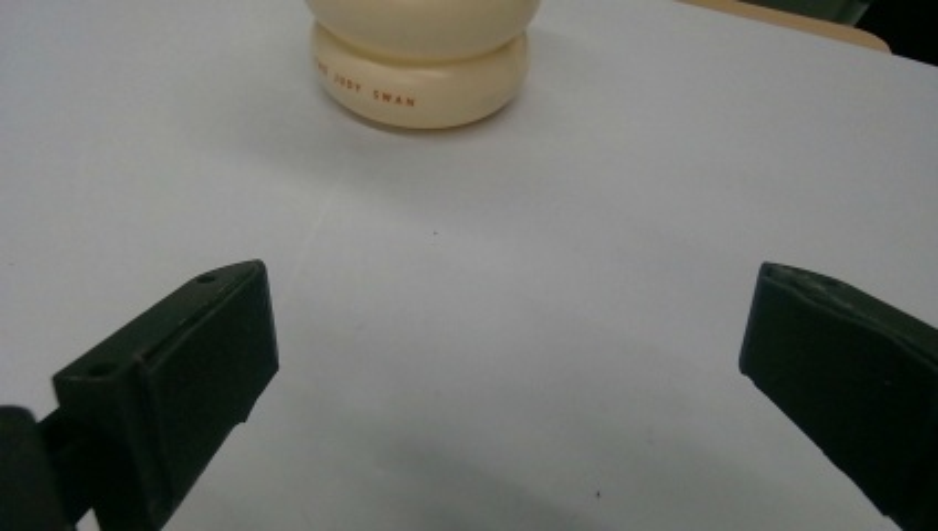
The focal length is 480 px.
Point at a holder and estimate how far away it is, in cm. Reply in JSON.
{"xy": [421, 67], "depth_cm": 18.8}
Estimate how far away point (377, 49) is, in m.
0.181
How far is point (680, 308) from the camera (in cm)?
16.7
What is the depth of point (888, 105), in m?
0.272
